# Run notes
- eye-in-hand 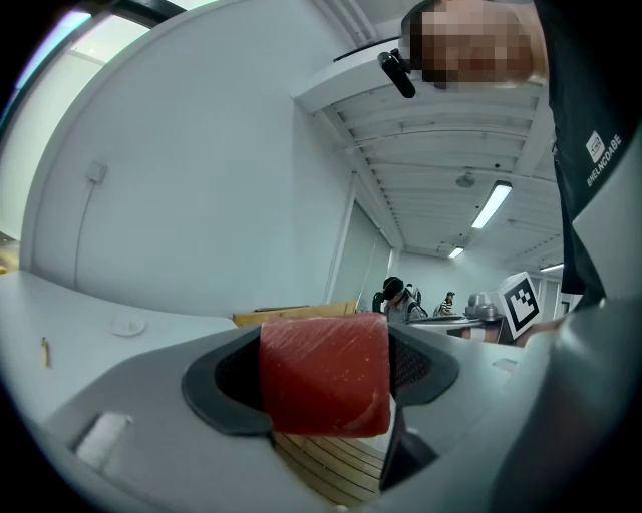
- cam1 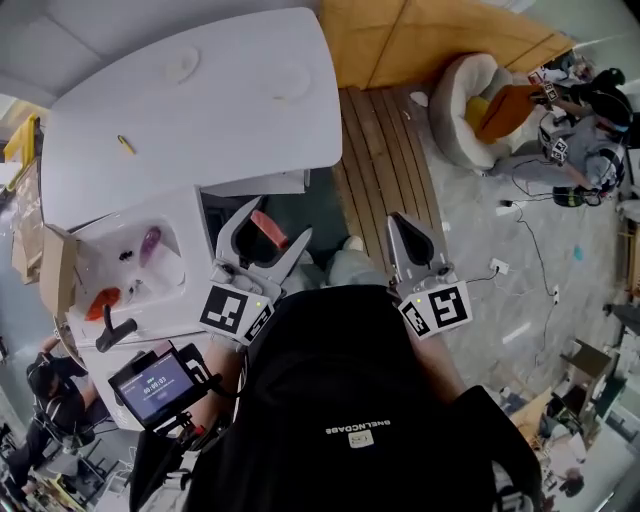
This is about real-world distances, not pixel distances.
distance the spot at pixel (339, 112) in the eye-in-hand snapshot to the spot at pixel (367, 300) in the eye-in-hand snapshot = 3.7m.
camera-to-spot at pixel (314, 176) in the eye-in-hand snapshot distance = 1.3m.
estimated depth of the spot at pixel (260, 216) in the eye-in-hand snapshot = 0.9m.
